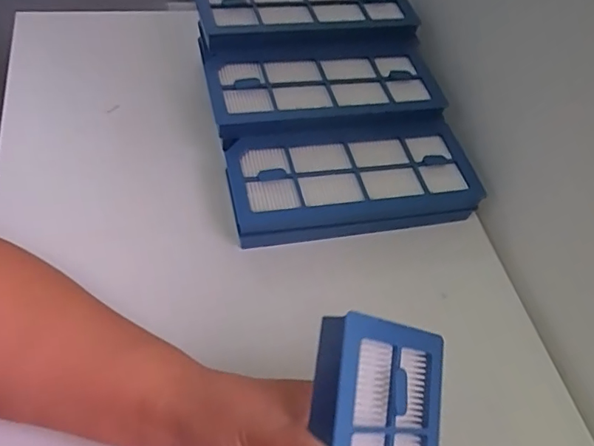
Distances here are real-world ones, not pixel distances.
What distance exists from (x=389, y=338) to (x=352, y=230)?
16.8cm

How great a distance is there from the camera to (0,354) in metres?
0.257

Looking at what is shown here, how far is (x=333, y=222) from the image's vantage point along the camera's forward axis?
0.391 metres

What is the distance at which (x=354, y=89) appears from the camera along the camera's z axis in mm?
447

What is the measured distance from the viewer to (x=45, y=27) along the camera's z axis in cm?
50.9

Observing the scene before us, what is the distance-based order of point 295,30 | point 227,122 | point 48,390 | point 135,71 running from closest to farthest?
point 48,390 < point 227,122 < point 295,30 < point 135,71

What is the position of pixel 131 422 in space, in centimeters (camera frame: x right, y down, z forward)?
(-8.5, 10.2, 25.5)

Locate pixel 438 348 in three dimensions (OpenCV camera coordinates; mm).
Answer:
(78, 70, 276)

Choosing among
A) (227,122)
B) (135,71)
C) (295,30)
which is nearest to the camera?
(227,122)

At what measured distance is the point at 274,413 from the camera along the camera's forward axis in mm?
236

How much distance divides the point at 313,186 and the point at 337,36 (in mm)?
149

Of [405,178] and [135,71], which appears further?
[135,71]

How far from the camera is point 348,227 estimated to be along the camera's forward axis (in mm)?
400

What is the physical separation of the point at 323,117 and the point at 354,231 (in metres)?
0.099

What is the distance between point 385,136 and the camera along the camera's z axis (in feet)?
1.439

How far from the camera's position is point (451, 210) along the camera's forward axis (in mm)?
413

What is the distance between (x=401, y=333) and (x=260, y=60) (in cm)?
29.1

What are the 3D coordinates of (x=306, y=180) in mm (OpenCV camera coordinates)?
(7, -34, 403)

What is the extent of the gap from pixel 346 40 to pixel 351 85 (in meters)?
0.047

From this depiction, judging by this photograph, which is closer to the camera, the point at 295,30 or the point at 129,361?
the point at 129,361

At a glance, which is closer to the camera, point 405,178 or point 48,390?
point 48,390

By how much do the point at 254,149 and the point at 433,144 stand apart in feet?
0.539

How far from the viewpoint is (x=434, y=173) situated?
0.428 metres
